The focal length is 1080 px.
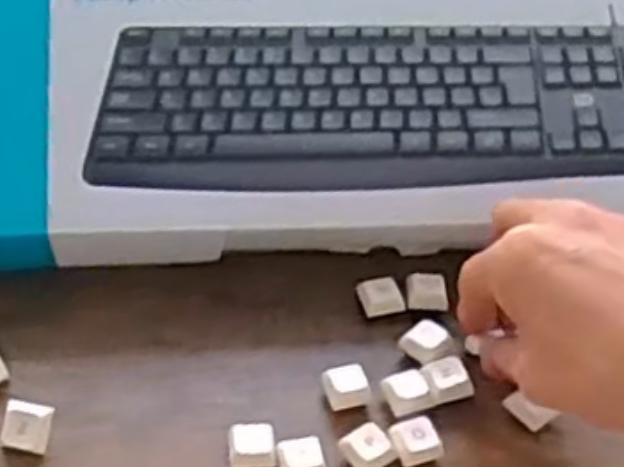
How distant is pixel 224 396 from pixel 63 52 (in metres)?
0.17

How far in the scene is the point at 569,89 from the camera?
504mm

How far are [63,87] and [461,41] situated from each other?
185 mm

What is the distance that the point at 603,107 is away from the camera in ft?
1.66

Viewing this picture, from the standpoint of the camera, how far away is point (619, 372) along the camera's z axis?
0.35 meters

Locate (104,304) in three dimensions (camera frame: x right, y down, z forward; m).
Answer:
(-0.094, 0.032, 0.489)

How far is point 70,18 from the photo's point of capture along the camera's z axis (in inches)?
19.18

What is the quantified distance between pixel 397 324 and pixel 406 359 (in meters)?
0.02

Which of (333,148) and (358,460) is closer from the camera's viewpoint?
(358,460)

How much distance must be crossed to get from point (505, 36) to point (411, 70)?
0.05 metres

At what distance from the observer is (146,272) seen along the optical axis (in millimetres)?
504

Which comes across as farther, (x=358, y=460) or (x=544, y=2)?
(x=544, y=2)

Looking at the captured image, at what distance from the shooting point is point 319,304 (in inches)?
19.30

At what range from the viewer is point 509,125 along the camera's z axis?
49.7cm

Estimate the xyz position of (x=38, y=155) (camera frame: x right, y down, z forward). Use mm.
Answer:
(-119, -34, 470)

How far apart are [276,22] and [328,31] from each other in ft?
0.08

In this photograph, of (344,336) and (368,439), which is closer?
(368,439)

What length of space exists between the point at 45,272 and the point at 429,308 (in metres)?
0.18

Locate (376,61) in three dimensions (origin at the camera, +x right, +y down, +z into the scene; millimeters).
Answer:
(30, -80, 497)

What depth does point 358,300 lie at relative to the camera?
491mm

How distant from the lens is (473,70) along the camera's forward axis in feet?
1.65
